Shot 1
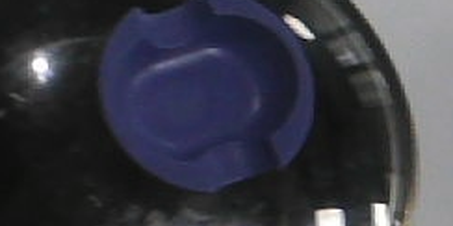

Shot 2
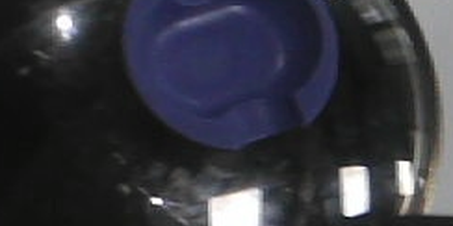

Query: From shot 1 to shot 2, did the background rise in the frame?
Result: yes
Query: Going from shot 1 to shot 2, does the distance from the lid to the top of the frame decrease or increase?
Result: decrease
